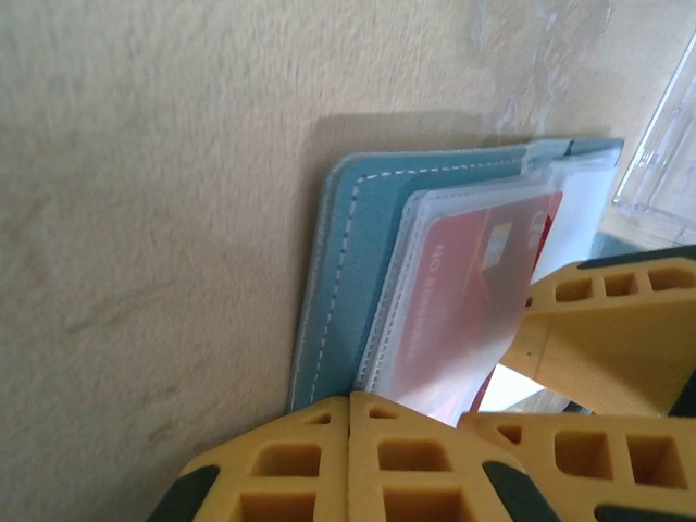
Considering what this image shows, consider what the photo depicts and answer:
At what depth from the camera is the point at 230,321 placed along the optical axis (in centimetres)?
6.5

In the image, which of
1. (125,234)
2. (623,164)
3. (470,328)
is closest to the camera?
(125,234)

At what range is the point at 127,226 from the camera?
0.159ft

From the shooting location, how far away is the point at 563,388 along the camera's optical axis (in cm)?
13.3

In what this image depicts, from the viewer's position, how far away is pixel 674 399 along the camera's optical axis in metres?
0.121

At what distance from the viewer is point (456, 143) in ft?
0.296

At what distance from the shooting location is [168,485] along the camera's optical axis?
7.0 centimetres

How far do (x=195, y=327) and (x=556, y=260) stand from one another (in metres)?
0.145

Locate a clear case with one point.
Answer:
(663,152)

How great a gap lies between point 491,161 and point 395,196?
0.112 feet

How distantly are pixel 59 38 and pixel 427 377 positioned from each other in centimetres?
9.4

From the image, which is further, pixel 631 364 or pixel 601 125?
pixel 601 125

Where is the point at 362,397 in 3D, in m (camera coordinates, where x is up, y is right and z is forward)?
(-0.029, 0.004, 0.089)

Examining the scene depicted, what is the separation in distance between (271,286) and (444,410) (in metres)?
0.074

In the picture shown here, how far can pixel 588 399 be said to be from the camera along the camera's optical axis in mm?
132

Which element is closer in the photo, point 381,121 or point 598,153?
point 381,121

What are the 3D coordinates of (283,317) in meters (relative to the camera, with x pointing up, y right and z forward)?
(-0.010, -0.010, 0.073)

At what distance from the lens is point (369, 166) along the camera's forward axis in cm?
6.7
